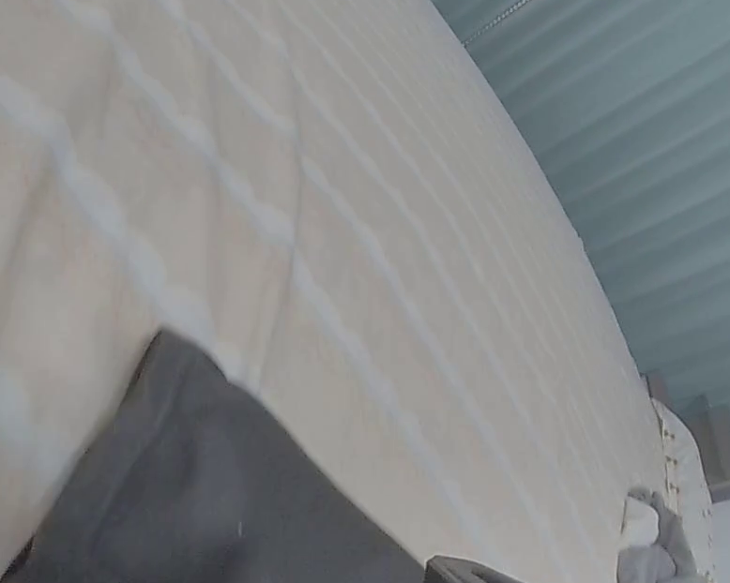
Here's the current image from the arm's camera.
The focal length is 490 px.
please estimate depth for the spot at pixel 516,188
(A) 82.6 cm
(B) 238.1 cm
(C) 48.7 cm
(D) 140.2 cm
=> (A)
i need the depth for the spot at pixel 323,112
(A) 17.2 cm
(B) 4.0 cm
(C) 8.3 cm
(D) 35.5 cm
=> (D)
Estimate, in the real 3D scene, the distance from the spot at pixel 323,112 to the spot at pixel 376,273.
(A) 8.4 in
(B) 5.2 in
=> (B)
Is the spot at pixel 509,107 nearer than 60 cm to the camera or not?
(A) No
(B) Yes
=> (A)
